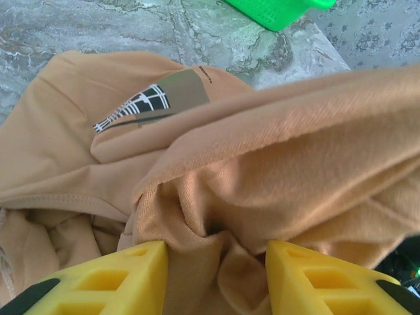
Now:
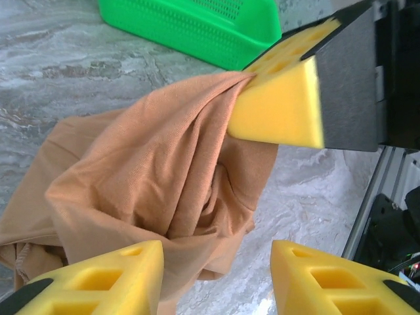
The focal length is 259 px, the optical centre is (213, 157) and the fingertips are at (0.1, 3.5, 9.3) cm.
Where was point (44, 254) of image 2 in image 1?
[25, 224]
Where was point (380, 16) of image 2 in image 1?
out of view
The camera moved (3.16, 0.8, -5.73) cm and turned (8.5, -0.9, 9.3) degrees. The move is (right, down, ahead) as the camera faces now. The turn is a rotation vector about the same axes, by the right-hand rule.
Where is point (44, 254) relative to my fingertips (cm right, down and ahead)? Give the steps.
Same point in image 1: (25, 224)
Lens distortion: small
Corrected for the turn = (25, 224) rotated by (-8.5, 0.9, -9.3) degrees = (37, 297)
Parallax in y = 297 − 254 = 43 px
Pixels from centre = 297 − 157 = 140 px
Depth = (focal length × move down − pixels from centre × move ahead) ÷ parallax = (259 × 0.8 − 140 × (-5.73)) ÷ 43 = (207.2 − (-802.2)) ÷ 43 = 1009.4 ÷ 43 = 23.5 cm
Right of the camera ≈ -15.6 cm
Down from the camera ≈ 9.0 cm
From the fingertips = (right, down, depth) − fingertips = (-15.6, 9.0, 23.5) − (0.1, 3.5, 9.3) = (-15.7, 5.5, 14.2) cm
Would closing now pinch that exact spot? no
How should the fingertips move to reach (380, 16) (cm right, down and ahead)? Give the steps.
Same point in image 1: out of view, so can't triangulate
Depth ≈ 10.5 cm
Right of the camera ≈ 6.9 cm
Down from the camera ≈ -5.8 cm
From the fingertips = (right, down, depth) − fingertips = (6.9, -5.8, 10.5) − (0.1, 3.5, 9.3) = (6.8, -9.3, 1.2) cm
Would closing now pinch that exact spot? no
